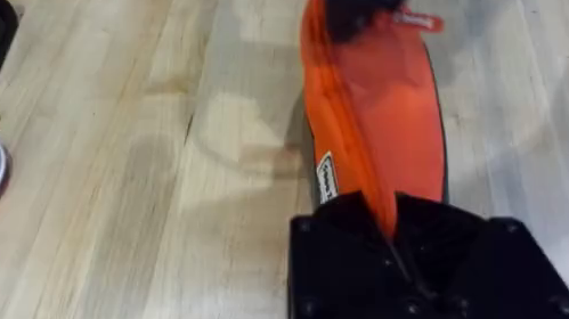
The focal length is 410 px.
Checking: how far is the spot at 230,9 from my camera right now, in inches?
15.7
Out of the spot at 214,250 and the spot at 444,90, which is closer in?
spot at 214,250
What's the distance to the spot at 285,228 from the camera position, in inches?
11.3
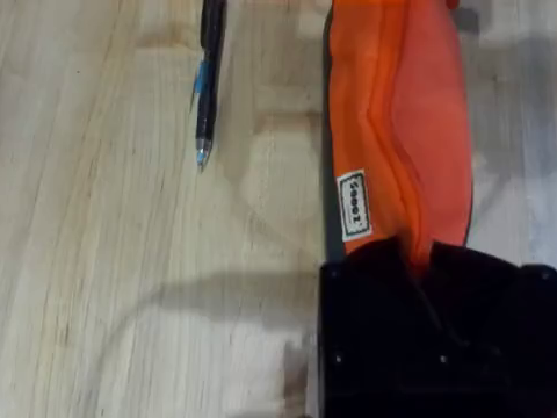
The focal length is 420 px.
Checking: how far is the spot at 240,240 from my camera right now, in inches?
10.7
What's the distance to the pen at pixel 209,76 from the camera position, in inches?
11.7
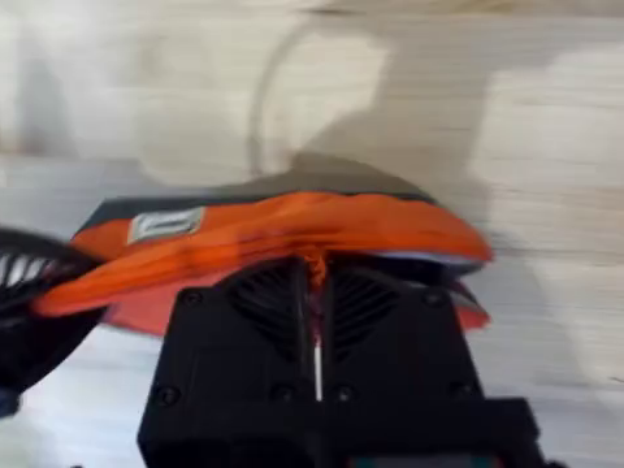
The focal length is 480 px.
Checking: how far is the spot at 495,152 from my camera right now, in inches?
11.0
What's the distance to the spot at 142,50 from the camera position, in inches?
11.1
